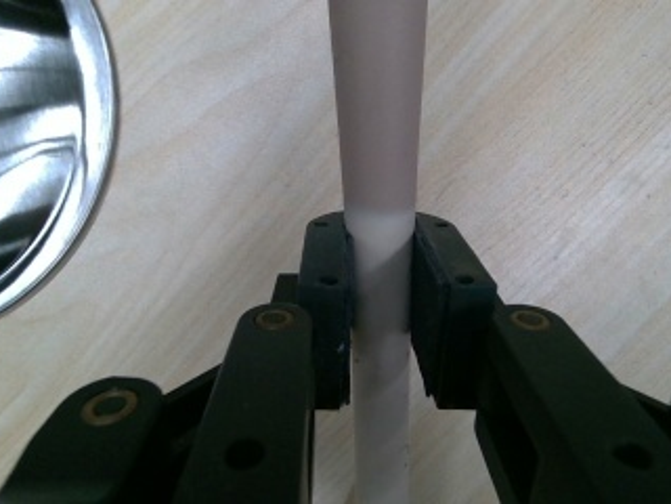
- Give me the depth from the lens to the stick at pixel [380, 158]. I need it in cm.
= 8.0
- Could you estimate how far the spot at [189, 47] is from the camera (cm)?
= 14.3
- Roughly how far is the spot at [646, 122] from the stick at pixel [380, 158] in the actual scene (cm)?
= 10.8
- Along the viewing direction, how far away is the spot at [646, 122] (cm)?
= 13.8
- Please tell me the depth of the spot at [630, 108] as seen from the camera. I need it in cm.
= 13.8
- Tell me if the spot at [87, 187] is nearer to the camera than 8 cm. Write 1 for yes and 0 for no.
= 0
